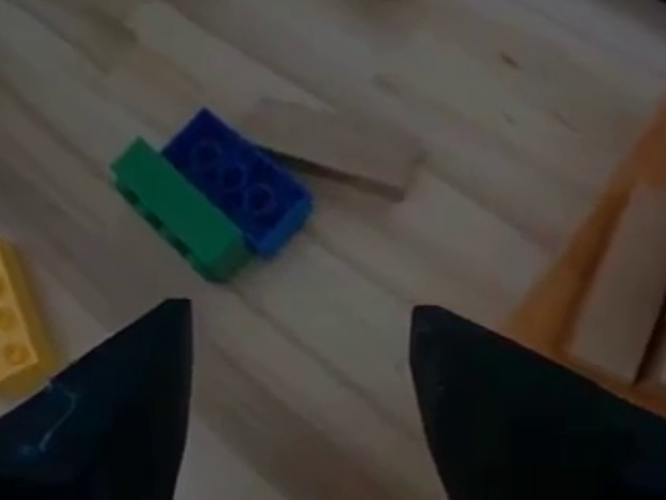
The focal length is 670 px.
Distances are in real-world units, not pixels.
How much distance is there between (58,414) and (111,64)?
0.293 metres

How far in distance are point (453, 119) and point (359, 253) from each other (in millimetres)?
75

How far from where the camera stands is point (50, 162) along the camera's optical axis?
12.19 inches

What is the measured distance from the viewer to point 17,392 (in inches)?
10.95

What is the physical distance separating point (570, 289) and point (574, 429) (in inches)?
8.81

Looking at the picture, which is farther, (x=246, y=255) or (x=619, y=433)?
(x=246, y=255)

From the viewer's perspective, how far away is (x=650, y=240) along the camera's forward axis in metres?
0.270

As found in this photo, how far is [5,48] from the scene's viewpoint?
1.079ft

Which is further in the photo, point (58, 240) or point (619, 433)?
point (58, 240)

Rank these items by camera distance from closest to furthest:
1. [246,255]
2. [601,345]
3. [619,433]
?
[619,433] < [601,345] < [246,255]

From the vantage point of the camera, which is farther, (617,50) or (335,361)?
(617,50)

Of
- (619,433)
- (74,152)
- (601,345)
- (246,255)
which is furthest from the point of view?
(74,152)

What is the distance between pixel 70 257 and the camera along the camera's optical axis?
11.64 inches

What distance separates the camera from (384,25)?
0.322 metres

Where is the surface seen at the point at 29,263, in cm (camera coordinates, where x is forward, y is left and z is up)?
(29.6, 14.1, -0.7)

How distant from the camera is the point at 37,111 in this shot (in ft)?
1.041

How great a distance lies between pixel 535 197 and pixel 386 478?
0.430 ft

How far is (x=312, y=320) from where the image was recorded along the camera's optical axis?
284 mm

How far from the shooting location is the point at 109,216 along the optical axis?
300 millimetres

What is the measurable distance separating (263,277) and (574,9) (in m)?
0.191

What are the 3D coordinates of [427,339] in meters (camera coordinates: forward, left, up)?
(0.102, -0.013, -0.013)

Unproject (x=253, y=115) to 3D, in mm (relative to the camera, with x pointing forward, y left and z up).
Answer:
(295, 36, 60)
